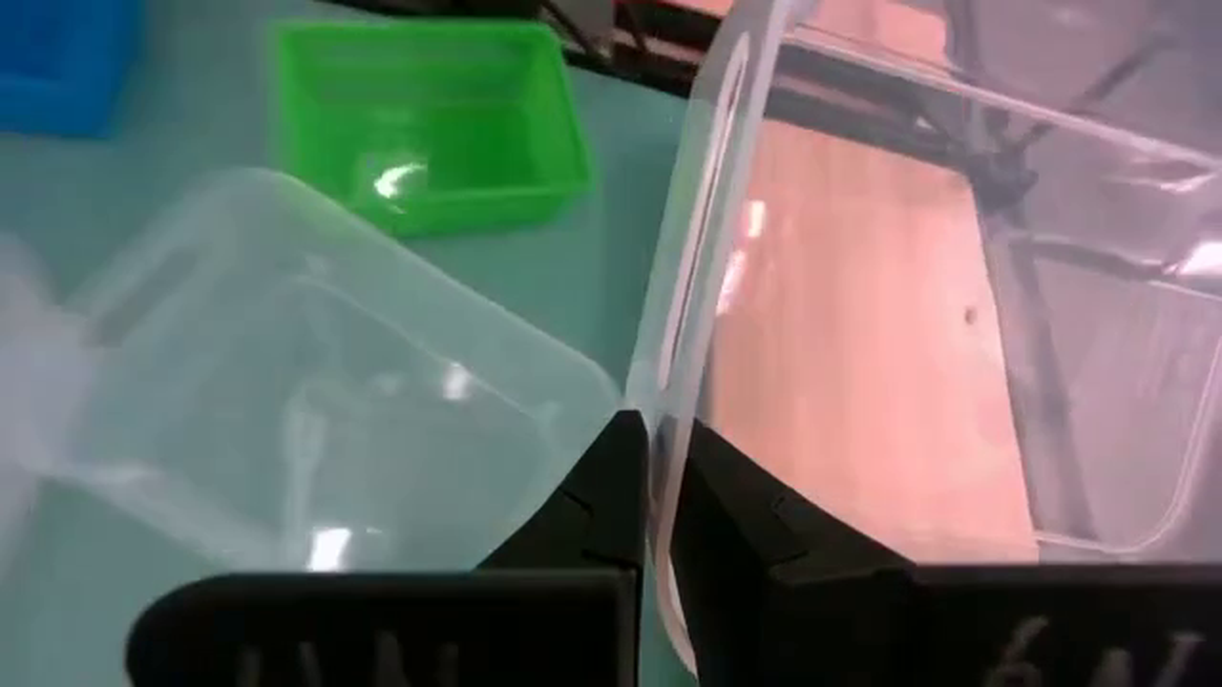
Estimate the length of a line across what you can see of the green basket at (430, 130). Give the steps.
Physical size ≈ 15.2 cm
Edges: (280, 130), (580, 124)
Size in pixels = √((580 − 280)² + (130 − 124)²) = 300 px
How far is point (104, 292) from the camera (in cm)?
29.5
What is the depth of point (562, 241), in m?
0.375
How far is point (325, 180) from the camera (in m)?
0.335
